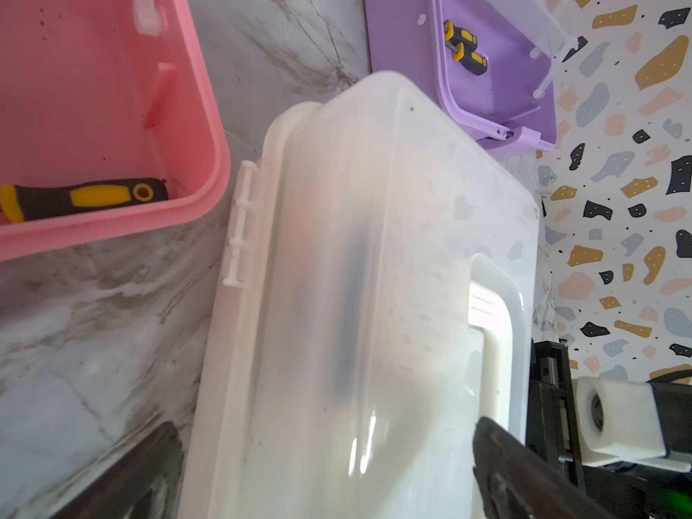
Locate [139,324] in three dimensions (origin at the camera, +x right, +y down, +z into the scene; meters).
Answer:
(-0.111, 0.033, 0.148)

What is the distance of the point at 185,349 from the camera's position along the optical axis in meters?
0.16

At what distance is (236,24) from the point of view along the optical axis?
189 mm

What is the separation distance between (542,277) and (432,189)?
1.851 ft

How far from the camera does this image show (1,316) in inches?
4.53

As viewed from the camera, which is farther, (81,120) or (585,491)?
(585,491)

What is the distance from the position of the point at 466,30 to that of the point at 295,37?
25.0 cm

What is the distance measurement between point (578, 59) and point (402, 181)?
62.8 cm

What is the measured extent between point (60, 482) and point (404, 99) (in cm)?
21.9

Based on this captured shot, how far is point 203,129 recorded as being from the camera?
112 millimetres

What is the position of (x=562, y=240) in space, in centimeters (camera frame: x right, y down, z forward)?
(43.3, -3.5, 61.7)

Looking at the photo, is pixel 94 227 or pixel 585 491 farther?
pixel 585 491

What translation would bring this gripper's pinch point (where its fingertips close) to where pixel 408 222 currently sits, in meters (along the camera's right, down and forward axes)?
(0.030, -0.066, 0.019)

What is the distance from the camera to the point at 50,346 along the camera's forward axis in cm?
12.5

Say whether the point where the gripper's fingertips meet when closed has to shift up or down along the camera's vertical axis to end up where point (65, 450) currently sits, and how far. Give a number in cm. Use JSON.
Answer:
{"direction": "down", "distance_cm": 3.2}

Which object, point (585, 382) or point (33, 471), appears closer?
point (33, 471)

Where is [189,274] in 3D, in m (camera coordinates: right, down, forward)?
(-0.093, 0.009, 0.165)

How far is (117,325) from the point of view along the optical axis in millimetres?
141

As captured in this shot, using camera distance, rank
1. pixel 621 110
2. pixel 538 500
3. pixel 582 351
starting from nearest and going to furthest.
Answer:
pixel 538 500 → pixel 621 110 → pixel 582 351

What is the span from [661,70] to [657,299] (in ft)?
1.15

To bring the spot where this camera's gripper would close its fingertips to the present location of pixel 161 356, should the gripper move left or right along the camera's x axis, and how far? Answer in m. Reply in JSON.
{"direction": "left", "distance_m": 0.097}

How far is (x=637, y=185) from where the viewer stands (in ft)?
1.73

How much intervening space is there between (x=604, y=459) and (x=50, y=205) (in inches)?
11.27

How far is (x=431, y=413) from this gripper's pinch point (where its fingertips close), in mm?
50

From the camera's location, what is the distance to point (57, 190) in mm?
119

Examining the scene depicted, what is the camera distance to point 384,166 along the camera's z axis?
10.6 cm

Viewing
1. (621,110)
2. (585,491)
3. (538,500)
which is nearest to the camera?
(538,500)
